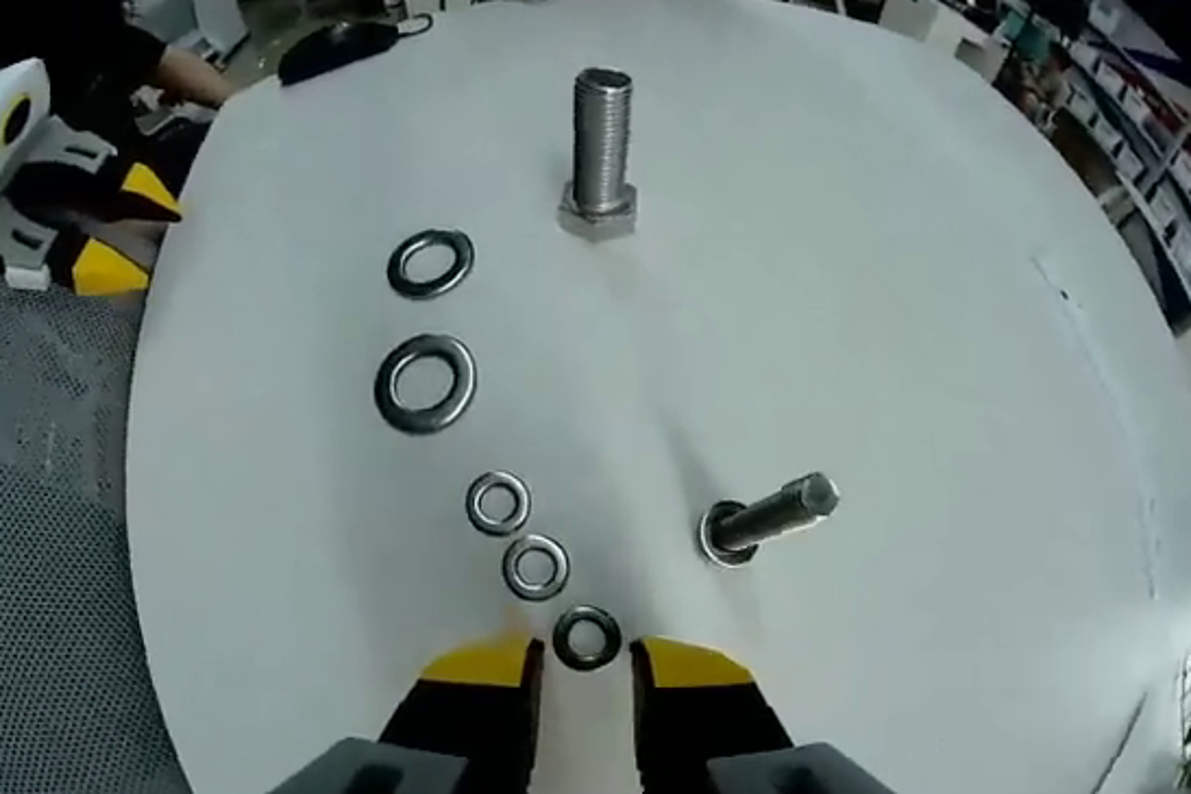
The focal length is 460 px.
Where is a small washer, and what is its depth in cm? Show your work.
Position in the image: (534, 542)
Endpoints: (504, 568), (569, 568)
Size in the image = 569 - 504 = 65 px
Physical size: about 1.9 cm
Depth = focal length * physical size / size in the image = 460 * 1.9 / 65 = 13.4 cm
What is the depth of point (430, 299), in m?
0.16
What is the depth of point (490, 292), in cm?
16.1
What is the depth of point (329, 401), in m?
0.15
